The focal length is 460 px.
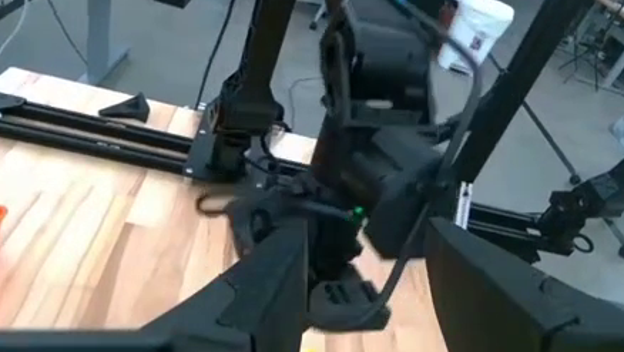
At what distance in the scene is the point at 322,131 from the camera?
1.168ft

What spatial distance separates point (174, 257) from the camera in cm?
60.4

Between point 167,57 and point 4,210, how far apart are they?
2.479m

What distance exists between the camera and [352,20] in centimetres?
31.9

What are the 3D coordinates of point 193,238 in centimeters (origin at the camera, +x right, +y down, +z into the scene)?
(-16.1, 8.5, 63.6)

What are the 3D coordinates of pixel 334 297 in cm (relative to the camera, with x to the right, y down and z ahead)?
(1.6, 8.7, 33.5)

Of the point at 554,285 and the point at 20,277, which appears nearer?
the point at 554,285

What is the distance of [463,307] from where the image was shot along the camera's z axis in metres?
0.084

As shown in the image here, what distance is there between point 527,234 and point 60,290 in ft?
2.457

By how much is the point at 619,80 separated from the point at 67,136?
581.7 centimetres

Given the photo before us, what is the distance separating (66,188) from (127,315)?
8.81 inches

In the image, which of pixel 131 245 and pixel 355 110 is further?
pixel 131 245

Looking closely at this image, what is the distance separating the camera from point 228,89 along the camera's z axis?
0.661m

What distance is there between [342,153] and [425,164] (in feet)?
0.222

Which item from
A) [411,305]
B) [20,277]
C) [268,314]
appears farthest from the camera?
[411,305]

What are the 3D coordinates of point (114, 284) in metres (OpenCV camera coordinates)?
(-0.232, 0.127, 0.553)

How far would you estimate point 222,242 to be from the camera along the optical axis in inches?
25.45

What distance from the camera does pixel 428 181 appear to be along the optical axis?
0.948 ft

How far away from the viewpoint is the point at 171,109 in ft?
2.797

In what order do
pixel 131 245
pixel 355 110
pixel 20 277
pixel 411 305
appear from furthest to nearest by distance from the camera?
1. pixel 411 305
2. pixel 131 245
3. pixel 20 277
4. pixel 355 110

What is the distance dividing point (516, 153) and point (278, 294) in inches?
134.71

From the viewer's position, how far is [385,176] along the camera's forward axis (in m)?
0.290
